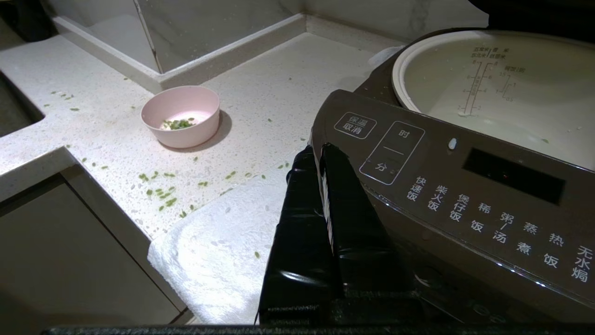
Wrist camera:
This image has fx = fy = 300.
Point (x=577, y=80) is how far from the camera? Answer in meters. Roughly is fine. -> In camera coordinates, point (x=577, y=80) has a depth of 0.31 meters.
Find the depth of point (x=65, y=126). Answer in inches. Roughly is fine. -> In this image, the depth of point (x=65, y=126) is roughly 20 inches.
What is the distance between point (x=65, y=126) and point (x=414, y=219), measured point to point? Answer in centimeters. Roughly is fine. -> distance from point (x=65, y=126) to point (x=414, y=219) is roughly 58 centimeters
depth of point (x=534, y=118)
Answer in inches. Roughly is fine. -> In camera coordinates, point (x=534, y=118) has a depth of 14 inches.
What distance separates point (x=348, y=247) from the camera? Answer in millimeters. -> From where the picture was taken, point (x=348, y=247) is about 79 millimeters away.
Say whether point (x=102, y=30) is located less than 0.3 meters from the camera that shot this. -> No.
